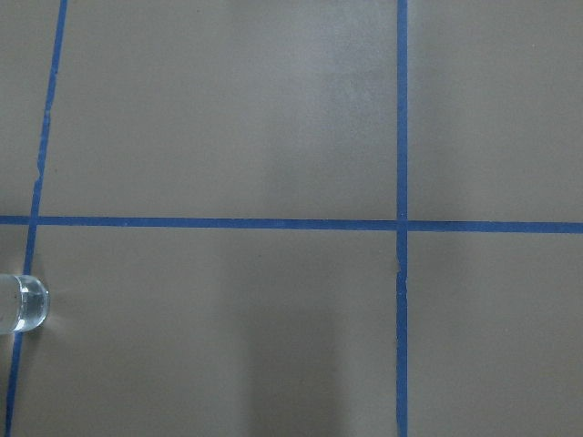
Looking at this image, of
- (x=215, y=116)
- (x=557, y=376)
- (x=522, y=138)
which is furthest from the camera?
(x=215, y=116)

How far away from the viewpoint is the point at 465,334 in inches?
15.25

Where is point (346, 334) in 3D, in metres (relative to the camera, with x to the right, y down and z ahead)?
(0.052, 0.112, 0.403)

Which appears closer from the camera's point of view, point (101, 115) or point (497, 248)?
point (497, 248)

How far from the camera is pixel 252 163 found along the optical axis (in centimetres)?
44.2

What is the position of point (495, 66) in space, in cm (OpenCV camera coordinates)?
(20.2, -15.0, 42.0)

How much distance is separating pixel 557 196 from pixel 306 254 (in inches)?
9.56

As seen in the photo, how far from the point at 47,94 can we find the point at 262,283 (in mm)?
340

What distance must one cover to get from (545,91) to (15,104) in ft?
1.911

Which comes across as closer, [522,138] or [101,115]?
[522,138]

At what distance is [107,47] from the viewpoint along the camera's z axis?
0.490m

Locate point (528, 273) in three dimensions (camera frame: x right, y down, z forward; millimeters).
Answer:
(217, 52, 387)

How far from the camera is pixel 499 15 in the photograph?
427 mm

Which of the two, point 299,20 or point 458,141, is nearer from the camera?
point 458,141

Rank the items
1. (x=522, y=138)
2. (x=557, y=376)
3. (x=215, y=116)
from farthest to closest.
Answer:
(x=215, y=116) → (x=522, y=138) → (x=557, y=376)

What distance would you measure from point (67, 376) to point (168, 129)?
11.05 inches

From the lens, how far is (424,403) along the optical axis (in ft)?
1.259

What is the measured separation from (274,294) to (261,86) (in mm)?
221

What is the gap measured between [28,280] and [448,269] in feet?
1.402

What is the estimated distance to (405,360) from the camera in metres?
0.391

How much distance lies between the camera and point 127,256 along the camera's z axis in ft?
1.470

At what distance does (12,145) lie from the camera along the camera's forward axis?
0.490 metres

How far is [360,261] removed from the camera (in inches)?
16.18
